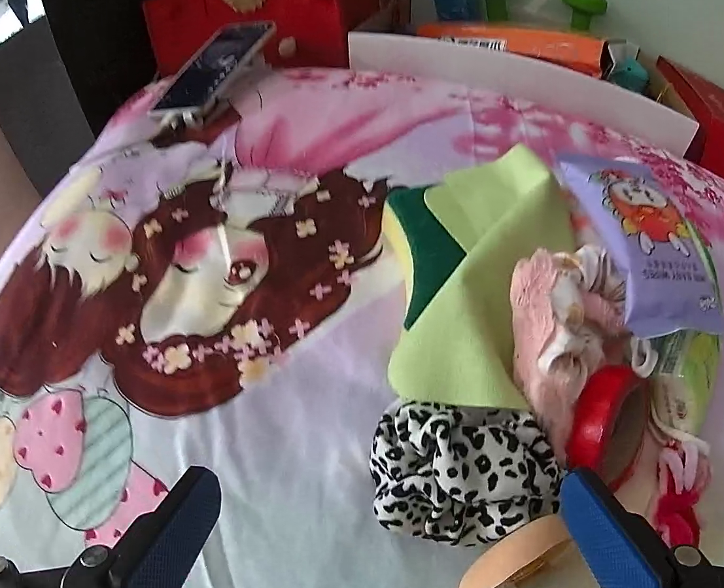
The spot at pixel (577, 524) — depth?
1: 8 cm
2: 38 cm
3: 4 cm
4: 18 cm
1
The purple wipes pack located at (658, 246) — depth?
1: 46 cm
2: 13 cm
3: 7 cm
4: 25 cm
2
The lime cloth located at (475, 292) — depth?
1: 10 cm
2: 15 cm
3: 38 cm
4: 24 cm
2
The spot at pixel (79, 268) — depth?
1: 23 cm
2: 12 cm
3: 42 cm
1
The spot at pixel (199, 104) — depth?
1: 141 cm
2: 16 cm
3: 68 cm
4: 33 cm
4
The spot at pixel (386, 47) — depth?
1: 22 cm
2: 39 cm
2
